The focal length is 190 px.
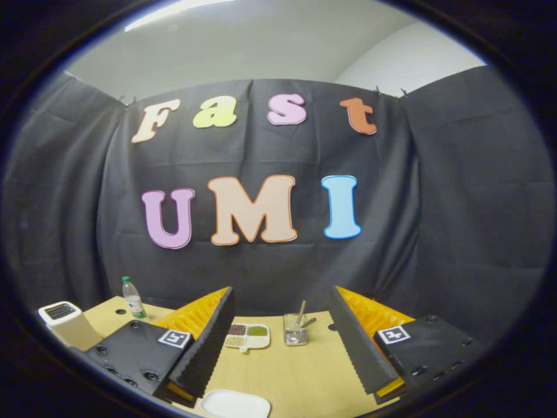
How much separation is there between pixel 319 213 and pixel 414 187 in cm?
55.9

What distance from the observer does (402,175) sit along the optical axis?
803 millimetres

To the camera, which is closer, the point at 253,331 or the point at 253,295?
the point at 253,331

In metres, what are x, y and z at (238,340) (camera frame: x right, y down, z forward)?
(-0.131, 0.464, 0.445)

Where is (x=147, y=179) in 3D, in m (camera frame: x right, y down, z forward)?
(-0.671, -0.182, 0.794)

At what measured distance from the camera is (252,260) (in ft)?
2.541

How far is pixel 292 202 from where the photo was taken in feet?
2.697

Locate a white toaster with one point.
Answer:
[66,322]

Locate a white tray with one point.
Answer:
(235, 404)

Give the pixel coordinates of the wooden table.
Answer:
(291,377)

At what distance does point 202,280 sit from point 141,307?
331 mm

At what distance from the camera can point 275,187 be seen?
0.827m

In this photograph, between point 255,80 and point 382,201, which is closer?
point 382,201

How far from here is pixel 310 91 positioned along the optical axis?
90.7 cm

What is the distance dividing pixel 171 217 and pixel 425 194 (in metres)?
1.259

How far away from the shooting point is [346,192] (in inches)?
33.08

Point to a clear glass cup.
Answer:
[295, 332]

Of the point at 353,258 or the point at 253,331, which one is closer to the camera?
the point at 253,331

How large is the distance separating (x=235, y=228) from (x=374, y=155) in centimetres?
79.8

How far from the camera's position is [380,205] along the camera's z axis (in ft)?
2.700

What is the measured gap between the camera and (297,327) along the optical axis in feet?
1.561

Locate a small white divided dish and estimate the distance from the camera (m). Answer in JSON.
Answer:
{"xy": [246, 335], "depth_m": 0.475}

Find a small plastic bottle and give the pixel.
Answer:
(133, 298)
